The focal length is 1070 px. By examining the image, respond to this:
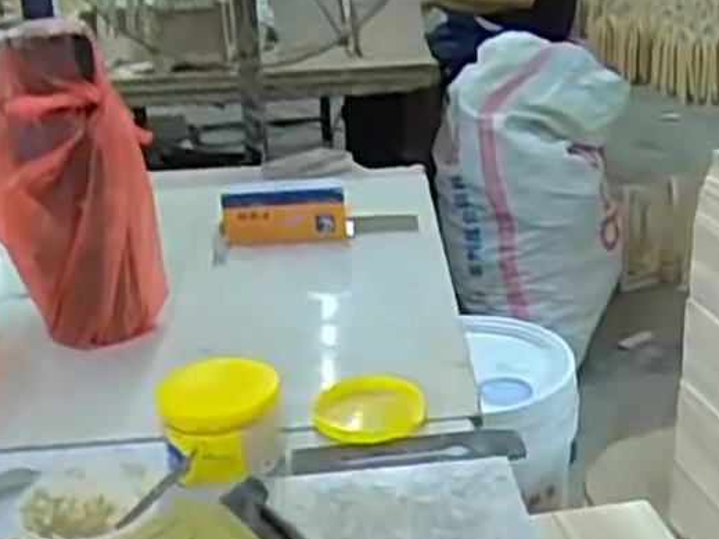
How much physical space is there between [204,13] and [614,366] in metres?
1.071

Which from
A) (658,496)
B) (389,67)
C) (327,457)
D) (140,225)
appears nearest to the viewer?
(327,457)

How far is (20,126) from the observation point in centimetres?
82.6

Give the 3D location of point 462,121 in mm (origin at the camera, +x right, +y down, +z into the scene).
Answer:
(221, -319, 2285)

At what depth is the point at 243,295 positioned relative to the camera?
1.050 meters

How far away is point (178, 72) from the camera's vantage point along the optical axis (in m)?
2.013

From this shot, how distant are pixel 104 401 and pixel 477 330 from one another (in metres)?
0.812

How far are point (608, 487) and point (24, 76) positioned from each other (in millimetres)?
863

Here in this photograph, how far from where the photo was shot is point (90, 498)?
0.621m

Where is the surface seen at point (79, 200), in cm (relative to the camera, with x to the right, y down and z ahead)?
(-21.8, -5.4, 84.7)

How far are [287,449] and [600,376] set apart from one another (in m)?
1.514

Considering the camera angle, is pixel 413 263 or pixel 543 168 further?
pixel 543 168

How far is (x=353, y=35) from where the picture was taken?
1936 mm

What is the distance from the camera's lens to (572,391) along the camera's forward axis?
4.641 feet

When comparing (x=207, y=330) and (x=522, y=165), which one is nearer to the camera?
(x=207, y=330)

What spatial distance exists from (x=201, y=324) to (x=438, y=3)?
188.3 centimetres

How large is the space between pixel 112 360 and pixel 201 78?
117.0 centimetres

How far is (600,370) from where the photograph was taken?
2157 mm

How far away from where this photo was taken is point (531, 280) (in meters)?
2.116

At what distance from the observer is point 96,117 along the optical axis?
837mm

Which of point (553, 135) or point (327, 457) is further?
point (553, 135)

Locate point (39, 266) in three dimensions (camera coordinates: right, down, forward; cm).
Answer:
(-25.7, -0.2, 87.4)

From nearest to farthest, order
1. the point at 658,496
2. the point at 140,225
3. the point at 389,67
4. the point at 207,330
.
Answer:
the point at 140,225 → the point at 207,330 → the point at 658,496 → the point at 389,67
